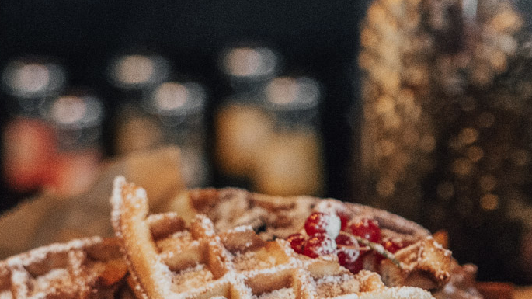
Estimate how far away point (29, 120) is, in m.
1.40
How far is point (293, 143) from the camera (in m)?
1.39
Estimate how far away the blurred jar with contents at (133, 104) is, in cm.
142.6
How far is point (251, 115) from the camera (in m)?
1.43
